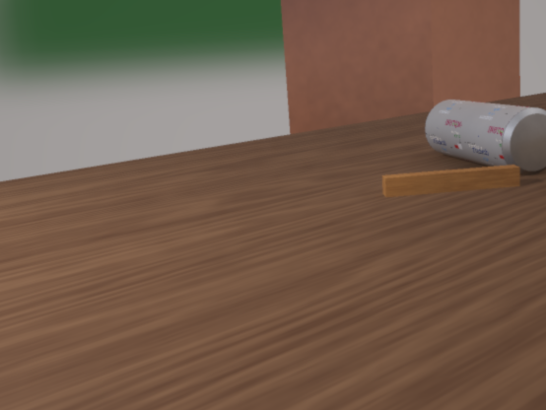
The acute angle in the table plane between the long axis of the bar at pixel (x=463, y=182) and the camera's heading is 89°.
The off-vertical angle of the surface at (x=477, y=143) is 6°.
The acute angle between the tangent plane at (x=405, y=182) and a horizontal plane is 90°.
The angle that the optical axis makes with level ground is 13°.
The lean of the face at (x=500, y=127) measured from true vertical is 29°.
